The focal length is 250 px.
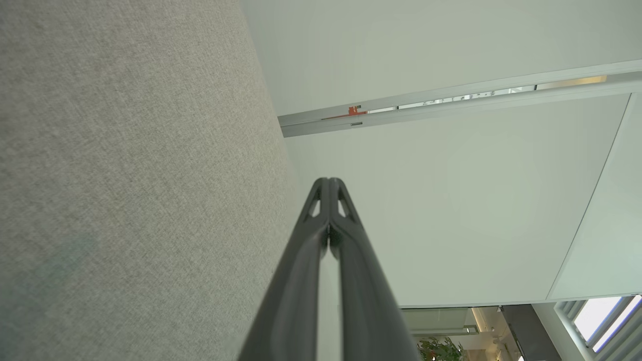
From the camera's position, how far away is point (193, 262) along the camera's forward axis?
0.19 metres

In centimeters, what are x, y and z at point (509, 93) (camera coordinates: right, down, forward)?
(52.9, -21.7, 68.9)

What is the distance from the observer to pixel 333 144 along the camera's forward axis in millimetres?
788

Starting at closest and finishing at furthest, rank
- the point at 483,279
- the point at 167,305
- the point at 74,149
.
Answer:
the point at 74,149
the point at 167,305
the point at 483,279

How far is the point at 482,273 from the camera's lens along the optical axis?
106.4 cm

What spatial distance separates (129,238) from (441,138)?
0.80 metres

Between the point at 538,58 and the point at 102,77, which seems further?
the point at 538,58

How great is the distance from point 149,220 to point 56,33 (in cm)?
11.4

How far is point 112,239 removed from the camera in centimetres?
13.5

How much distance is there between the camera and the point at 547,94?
2.211 ft

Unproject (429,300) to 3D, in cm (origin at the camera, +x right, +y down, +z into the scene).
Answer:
(51.3, 63.3, 116.7)

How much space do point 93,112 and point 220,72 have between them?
5.83 inches

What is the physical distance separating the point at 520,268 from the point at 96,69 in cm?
142.6

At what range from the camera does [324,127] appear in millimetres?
757

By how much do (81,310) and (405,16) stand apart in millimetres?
738

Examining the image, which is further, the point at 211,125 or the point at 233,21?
the point at 233,21

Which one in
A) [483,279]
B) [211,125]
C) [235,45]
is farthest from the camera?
[483,279]

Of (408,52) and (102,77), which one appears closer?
(102,77)

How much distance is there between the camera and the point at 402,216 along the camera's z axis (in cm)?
92.5

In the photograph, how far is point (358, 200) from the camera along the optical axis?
890mm

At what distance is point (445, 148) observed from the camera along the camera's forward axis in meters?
0.78

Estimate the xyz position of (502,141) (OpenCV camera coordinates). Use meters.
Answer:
(0.564, -0.086, 0.763)

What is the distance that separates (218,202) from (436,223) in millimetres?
900
